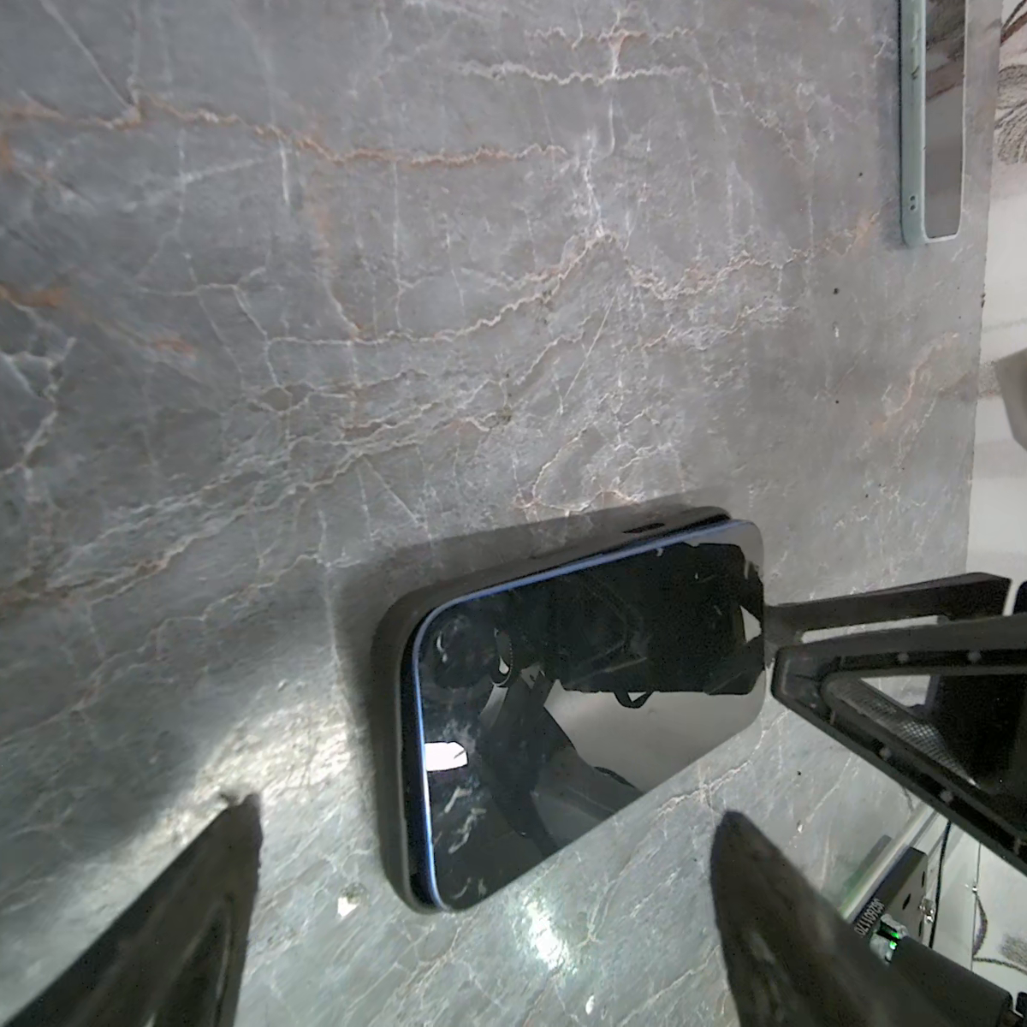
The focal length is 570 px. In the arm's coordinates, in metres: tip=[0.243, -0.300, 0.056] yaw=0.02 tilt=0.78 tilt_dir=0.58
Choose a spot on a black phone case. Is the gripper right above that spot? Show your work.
Black phone case: at (391, 649)
Where the gripper would land: (348, 734)
Offset right in the picture ≈ 0.007 m
Offset up in the picture ≈ 0.019 m
Picture right, in the arm's axes = (cos(yaw), sin(yaw)) = (cos(0.02), sin(0.02)) = (1.000, 0.020)
Picture up, in the arm's axes = (-sin(yaw), cos(yaw)) = (-0.020, 1.000)
Move = offset right × picture right + offset up × picture up = 0.007 × (1.000, 0.020) + 0.019 × (-0.020, 1.000) = (0.007, 0.019) m
Goal = tip + move = (0.243, -0.300) + (0.007, 0.019) = (0.250, -0.281) m
Length of the move = √(0.007² + 0.019²) = 0.02025 m
Lined up (within 0.02 m)? 0.02025 ≥ 0.02, so no
